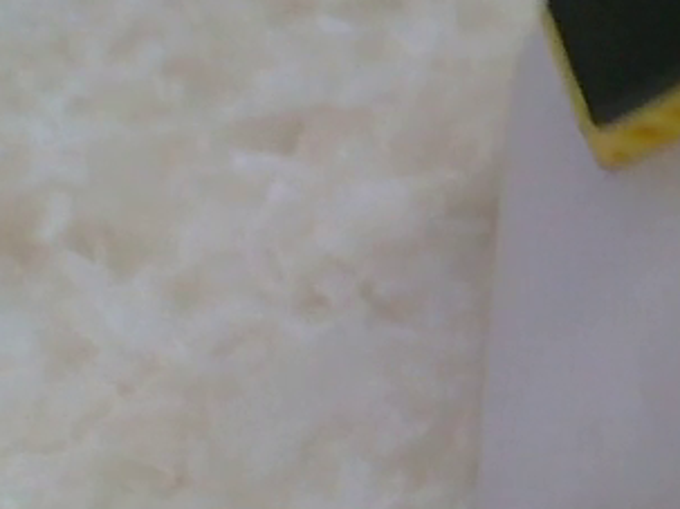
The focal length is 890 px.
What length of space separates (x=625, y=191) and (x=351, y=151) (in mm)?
197

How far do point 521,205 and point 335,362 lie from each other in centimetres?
11.6

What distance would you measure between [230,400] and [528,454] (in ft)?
0.453

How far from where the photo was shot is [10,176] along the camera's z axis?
1.297 ft

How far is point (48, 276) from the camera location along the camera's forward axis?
14.38 inches

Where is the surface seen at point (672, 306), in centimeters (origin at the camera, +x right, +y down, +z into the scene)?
(6.7, 1.0, 18.0)

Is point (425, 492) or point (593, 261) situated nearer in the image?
point (593, 261)

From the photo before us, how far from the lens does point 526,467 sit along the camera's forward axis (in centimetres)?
22.4

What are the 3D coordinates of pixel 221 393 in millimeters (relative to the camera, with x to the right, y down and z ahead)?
(-45, 52, 331)

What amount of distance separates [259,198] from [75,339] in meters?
0.095

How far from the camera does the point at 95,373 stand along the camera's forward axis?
340 mm

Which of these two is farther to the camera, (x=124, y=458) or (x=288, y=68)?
(x=288, y=68)

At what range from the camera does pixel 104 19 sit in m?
0.442

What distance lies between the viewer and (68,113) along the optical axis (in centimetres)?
41.1

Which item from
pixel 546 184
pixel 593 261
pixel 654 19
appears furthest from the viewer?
pixel 546 184

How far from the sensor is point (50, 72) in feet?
1.398

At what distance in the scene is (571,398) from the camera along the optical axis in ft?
0.684

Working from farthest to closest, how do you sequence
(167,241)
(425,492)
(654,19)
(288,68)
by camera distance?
(288,68) > (167,241) > (425,492) > (654,19)

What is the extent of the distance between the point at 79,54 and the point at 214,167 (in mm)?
104

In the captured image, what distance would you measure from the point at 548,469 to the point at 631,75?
0.101 meters

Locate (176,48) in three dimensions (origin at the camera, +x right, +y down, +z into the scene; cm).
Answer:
(-8.0, -10.0, 42.6)

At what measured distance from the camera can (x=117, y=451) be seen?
1.060 feet
